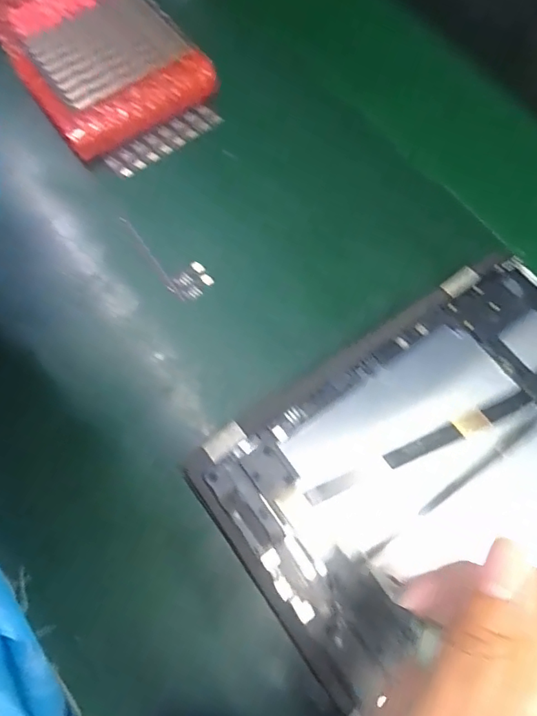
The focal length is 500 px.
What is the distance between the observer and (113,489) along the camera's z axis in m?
0.30

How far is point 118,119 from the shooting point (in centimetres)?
38.2

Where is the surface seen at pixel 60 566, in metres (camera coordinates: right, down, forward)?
(-0.119, 0.120, 0.281)

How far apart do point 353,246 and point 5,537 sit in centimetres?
29.6

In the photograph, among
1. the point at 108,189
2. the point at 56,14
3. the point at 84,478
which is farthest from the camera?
the point at 56,14

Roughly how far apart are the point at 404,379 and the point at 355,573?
0.371 ft

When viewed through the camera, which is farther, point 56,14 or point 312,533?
point 56,14

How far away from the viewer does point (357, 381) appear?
0.30 metres

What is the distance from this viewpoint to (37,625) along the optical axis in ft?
0.88

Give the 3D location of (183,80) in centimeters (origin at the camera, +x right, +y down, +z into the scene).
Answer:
(-6.4, -21.0, 39.3)

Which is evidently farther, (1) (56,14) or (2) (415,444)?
(1) (56,14)

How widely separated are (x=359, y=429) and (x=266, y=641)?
0.13 meters

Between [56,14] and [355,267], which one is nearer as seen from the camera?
[355,267]

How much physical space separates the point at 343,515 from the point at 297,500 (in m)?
0.03

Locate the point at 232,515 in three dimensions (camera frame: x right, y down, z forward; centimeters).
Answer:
(-1.9, 8.6, 27.0)

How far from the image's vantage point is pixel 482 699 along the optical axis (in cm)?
12.0

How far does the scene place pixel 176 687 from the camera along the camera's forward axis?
0.859 ft

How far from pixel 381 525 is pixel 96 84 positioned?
14.59 inches

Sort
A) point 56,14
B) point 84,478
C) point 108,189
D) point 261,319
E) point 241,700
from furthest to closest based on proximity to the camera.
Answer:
point 56,14 → point 108,189 → point 261,319 → point 84,478 → point 241,700

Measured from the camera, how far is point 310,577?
0.835 feet

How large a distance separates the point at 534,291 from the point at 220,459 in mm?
219

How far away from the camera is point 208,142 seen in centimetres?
40.0

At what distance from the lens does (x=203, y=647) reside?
268mm
